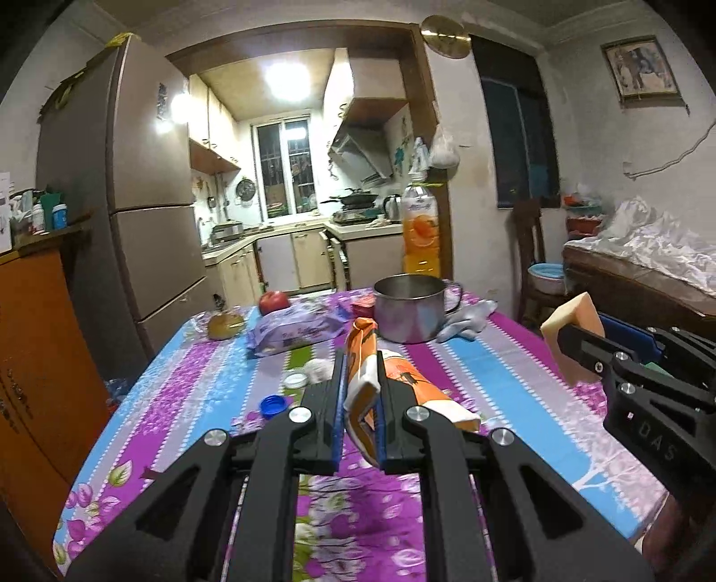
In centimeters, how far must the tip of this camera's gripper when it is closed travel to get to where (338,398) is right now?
4.6

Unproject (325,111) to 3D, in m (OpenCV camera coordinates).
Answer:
(-0.423, -2.173, 2.697)

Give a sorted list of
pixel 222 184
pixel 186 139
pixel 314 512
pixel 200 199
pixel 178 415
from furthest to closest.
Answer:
pixel 222 184 → pixel 200 199 → pixel 186 139 → pixel 178 415 → pixel 314 512

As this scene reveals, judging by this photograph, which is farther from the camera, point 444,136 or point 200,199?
point 200,199

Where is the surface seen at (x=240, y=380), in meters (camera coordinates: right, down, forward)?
(-0.201, 0.142, 0.411)

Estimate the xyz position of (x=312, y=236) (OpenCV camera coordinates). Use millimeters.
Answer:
(-550, -671, 3013)

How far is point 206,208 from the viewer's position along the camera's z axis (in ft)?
8.695

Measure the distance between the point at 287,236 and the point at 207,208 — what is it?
1.026m

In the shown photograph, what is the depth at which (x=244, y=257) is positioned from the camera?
2215 mm

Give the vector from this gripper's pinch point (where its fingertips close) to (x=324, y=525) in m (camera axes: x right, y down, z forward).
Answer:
(-0.032, 0.170, 0.048)

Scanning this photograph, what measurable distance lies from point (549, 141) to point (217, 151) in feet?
9.418

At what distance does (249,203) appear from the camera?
3162mm

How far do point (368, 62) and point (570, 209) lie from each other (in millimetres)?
1793

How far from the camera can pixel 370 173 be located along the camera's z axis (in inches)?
94.42

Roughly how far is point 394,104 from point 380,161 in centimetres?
63.8

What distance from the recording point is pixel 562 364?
0.131 m

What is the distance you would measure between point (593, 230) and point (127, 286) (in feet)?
8.256

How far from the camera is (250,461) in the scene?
5.9 centimetres

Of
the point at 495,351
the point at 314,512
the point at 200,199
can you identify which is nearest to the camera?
the point at 314,512

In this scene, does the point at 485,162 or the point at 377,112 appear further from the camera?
the point at 377,112

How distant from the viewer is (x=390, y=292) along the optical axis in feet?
1.832

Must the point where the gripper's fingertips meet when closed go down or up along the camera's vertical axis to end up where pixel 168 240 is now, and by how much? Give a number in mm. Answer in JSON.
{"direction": "up", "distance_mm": 242}

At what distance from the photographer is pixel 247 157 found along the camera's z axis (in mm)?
2968

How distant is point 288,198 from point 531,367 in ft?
11.614

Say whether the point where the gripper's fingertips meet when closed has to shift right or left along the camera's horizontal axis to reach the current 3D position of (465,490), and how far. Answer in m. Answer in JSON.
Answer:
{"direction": "right", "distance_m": 0.023}

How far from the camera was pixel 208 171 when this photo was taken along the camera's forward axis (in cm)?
258.1

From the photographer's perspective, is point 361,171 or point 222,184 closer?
point 361,171
